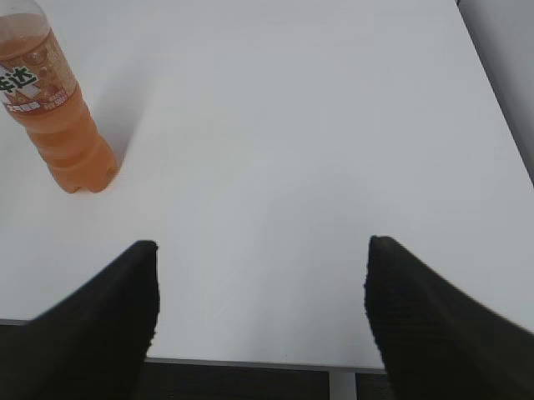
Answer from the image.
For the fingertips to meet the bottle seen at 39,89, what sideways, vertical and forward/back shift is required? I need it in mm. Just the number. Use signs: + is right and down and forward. -175, -6, +237
